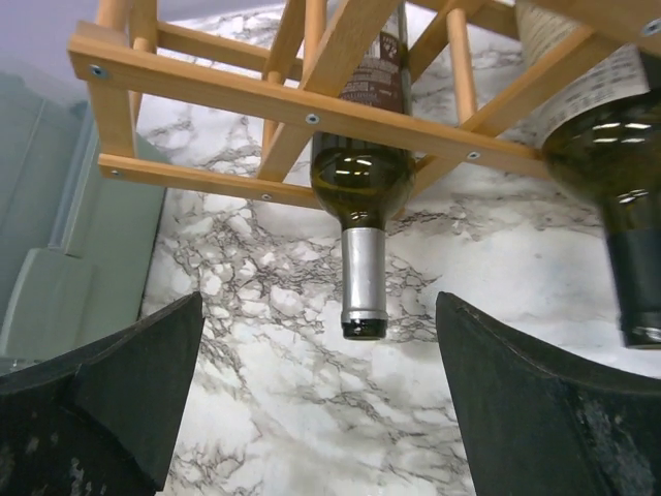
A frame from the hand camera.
### On a slide of this picture viewed from its reverse side, which way from the bottle located at 362,180 is the pale paper label located at 618,78, left or right? Return JSON.
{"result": "left"}

### With a dark bar growing down from the image's top, would the bottle located at 362,180 stay uncovered longer than the pale paper label located at 618,78? Return JSON.
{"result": "yes"}

### If you cut out the bottle located at 362,180 and the pale paper label located at 618,78 and pasted them in a row keeping their left-to-right order, which would be leftmost, the bottle located at 362,180 or the pale paper label located at 618,78? Return JSON.
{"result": "the bottle"}

